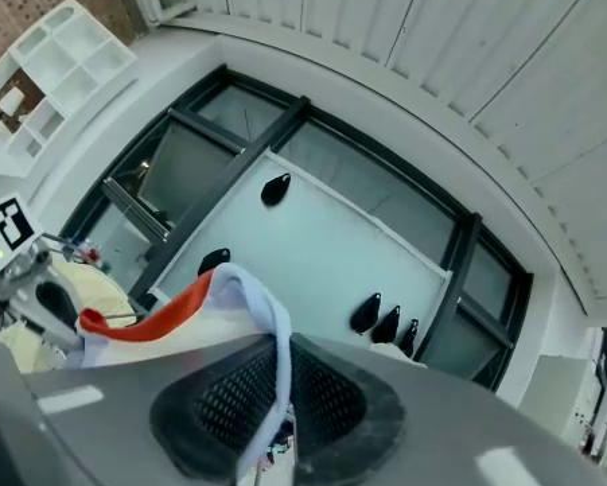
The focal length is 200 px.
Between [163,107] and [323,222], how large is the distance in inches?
62.72

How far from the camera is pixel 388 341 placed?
1162 mm

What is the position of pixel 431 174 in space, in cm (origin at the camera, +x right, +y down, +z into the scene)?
(99.1, -51.3, 140.2)

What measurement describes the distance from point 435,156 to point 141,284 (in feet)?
6.862

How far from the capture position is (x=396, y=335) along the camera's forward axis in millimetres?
1207

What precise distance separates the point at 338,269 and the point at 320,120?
1.198 metres

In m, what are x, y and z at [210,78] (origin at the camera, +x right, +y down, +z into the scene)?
(-0.824, -1.502, 1.423)

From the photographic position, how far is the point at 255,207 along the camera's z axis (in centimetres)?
128.7

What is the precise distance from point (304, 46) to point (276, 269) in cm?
164.0

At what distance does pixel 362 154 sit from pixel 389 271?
950 millimetres

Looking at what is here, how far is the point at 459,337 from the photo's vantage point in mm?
1271

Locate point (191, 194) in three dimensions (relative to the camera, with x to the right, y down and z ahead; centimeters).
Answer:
(-84.3, -36.4, 138.5)

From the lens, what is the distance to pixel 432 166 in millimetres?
1334

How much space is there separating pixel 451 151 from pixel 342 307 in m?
1.266

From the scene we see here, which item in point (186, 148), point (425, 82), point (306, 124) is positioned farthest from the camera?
point (306, 124)

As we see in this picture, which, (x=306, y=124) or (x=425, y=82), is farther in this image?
(x=306, y=124)

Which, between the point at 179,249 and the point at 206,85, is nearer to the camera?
the point at 179,249

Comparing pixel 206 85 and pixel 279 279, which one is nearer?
pixel 279 279

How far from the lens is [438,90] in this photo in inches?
42.17

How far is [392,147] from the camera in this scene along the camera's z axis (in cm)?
142.6

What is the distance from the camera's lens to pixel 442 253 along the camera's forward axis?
4.861 ft

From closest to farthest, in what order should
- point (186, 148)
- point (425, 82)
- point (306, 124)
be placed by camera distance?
point (425, 82) < point (186, 148) < point (306, 124)

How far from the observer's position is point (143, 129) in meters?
1.199
